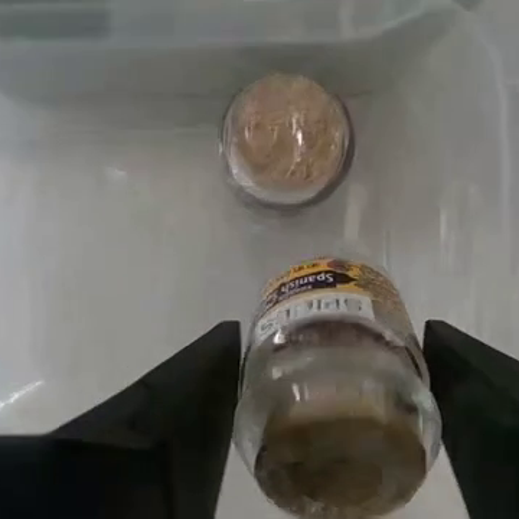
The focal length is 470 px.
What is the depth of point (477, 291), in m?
0.189
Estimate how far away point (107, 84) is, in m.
0.179
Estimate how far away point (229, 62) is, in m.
0.179
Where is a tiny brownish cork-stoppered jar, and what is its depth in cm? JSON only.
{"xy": [336, 413], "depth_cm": 7.8}
